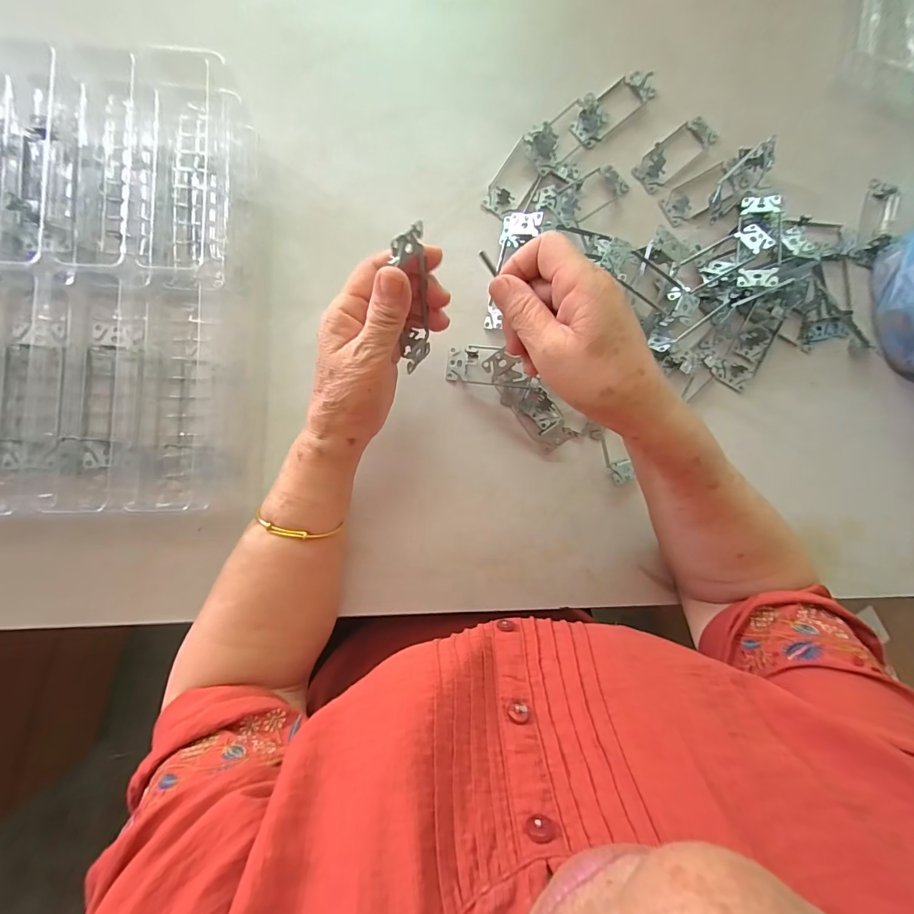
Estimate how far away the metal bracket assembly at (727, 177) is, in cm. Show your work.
Opposite edges: (662, 212), (776, 147)
Real size ≈ 13.6 cm
Apparent size = √((776 - 662)² + (212 - 147)²) = 131 px
Focal length ≈ 420 px
Distance from the camera = focal length · real size / apparent size = 420 · 13.6 / 131 = 43.6 cm
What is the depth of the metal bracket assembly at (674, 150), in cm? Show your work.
Opposite edges: (640, 183), (708, 124)
Real size ≈ 9.4 cm
Apparent size = √((708 - 640)² + (183 - 124)²) = 90 px
Distance from the camera = focal length · real size / apparent size = 420 · 9.4 / 90 = 43.9 cm
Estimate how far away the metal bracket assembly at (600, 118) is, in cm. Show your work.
Opposite edges: (574, 138), (653, 73)
Real size ≈ 10.6 cm
Apparent size = √((653 - 574)² + (138 - 73)²) = 102 px
Distance from the camera = focal length · real size / apparent size = 420 · 10.6 / 102 = 43.6 cm
